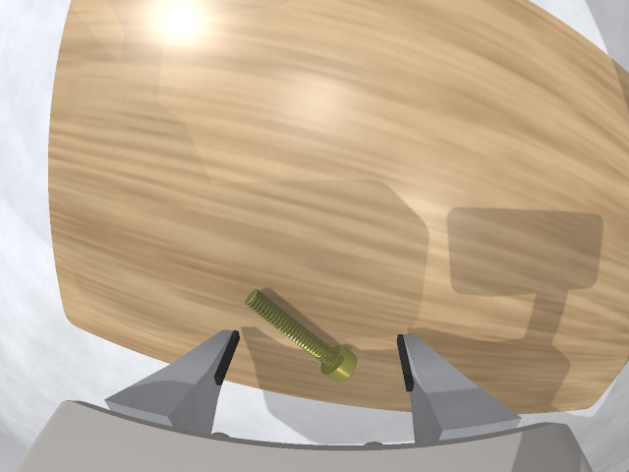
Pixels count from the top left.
Q1. Can you tell me how I should move the hand, sideways, vertically and forward or back, to get to pixel (x=528, y=346)? Round it.
A1. 4 inches right, 1 inch down and 1 inch forward to get there.

Q2. fingertips to pixel (x=106, y=187) under 2 inches? True or false?
A2. False

Q3. Check whether pixel (x=10, y=159) sits less than 3 inches away from the jaw tips. True or false?
A3. False

